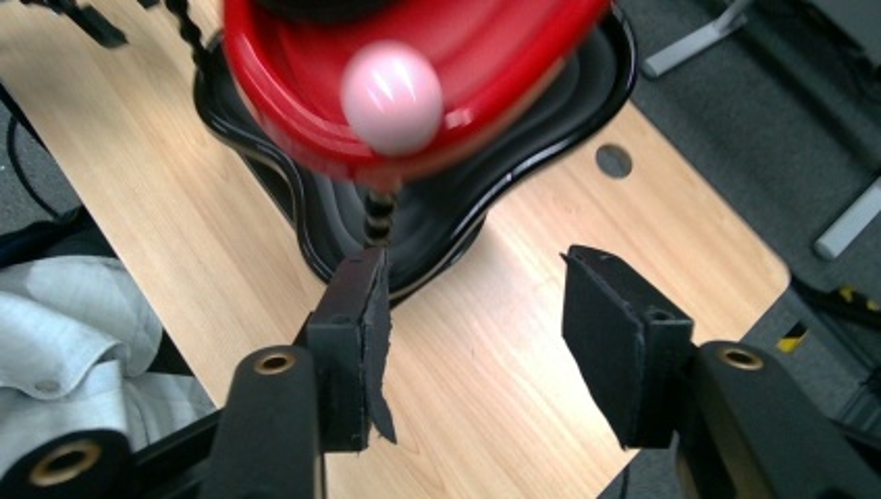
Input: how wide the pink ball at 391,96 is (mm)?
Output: Around 30 mm across.
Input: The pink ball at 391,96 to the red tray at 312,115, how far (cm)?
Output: I get 4.3 cm.
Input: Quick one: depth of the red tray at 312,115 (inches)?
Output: Roughly 6.4 in from the viewpoint.
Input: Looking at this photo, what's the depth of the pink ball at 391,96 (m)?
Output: Depth: 0.134 m.
